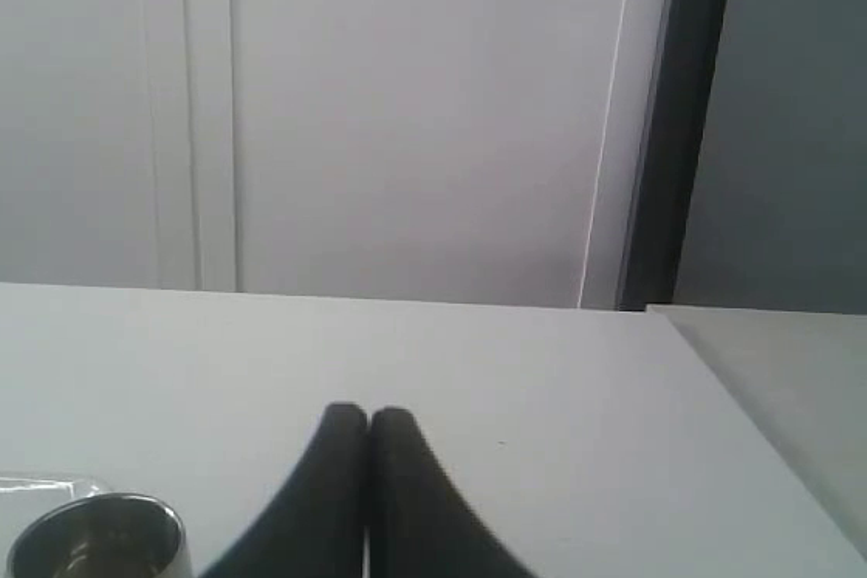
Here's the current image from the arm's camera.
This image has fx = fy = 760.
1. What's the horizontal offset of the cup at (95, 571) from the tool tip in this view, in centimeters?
It's 11.6 centimeters left.
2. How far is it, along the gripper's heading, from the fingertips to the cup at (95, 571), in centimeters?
Close to 16.5 centimeters.
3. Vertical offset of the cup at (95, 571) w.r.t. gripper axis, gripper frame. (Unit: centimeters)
17.3 centimeters down in the wrist view.
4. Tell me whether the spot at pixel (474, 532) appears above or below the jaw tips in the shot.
In the shot, the spot at pixel (474, 532) is below the jaw tips.
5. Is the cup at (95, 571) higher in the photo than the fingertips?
No.
